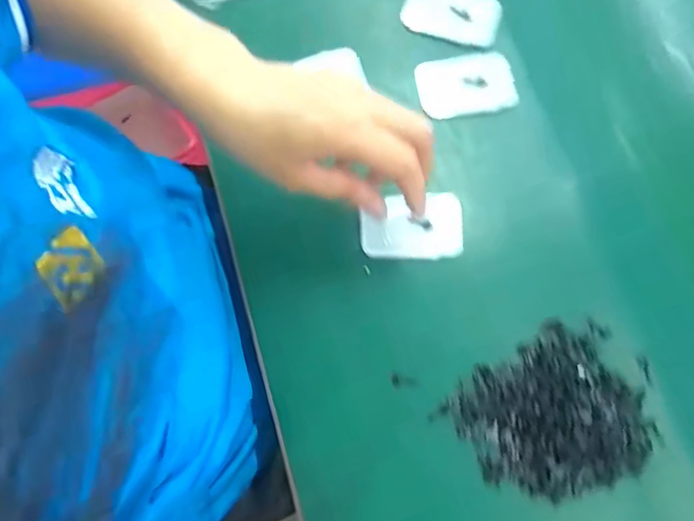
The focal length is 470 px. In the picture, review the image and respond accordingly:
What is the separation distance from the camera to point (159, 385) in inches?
11.19

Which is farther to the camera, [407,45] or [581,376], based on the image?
[407,45]

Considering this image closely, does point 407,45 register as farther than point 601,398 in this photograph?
Yes

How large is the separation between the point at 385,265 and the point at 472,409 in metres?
0.111

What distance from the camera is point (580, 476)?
0.301 m

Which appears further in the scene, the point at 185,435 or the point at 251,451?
the point at 251,451

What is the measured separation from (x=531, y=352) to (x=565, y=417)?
4.5 centimetres

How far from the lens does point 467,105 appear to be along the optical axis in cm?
35.7

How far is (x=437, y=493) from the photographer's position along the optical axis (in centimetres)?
40.0

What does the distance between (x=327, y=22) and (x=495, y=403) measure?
1.037 feet

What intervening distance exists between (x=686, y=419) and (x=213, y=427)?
0.398 m

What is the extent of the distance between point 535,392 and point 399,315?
0.344ft

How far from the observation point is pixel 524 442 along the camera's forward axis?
298 mm

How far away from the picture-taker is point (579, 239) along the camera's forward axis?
1.176ft

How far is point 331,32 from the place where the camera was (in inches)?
15.20

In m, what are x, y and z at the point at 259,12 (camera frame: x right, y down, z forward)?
(-0.071, -0.201, 0.386)

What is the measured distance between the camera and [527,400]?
300 mm

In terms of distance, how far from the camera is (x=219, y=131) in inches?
9.69

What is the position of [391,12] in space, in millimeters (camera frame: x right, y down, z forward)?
(36, -197, 378)

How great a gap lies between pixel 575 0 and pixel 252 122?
30.1cm

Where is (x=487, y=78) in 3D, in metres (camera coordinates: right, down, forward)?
(0.107, -0.138, 0.360)
